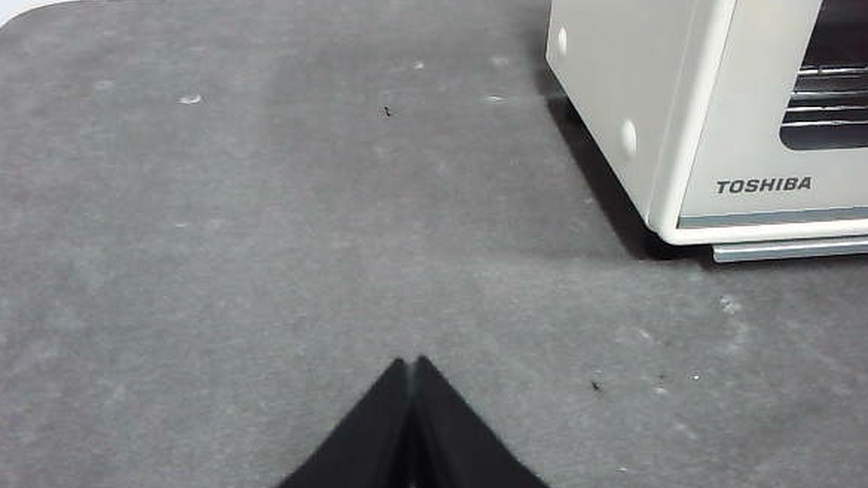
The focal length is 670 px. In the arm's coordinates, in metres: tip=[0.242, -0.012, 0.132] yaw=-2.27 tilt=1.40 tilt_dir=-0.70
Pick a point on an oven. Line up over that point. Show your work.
Oven: at (699, 33)
Going straight down, the gripper lands: below the picture
Gap right in the picture ≈ 0.108 m
Gap up in the picture ≈ 0.161 m
Picture right, in the arm's axes = (cos(yaw), sin(yaw)) = (cos(-2.27), sin(-2.27)) = (-0.644, -0.765)
Picture up, in the arm's axes = (-sin(yaw), cos(yaw)) = (0.765, -0.644)
Move = gap right × picture right + gap up × picture up = 0.108 × (-0.644, -0.765) + 0.161 × (0.765, -0.644) = (0.054, -0.186) m
Goal = tip + move = (0.242, -0.012) + (0.054, -0.186) = (0.296, -0.198) m
Length of the move = √(0.054² + (-0.186)²) = 0.194 m
Lined up to begin with (within 0.02 m)? 0.194 ≥ 0.02, so no
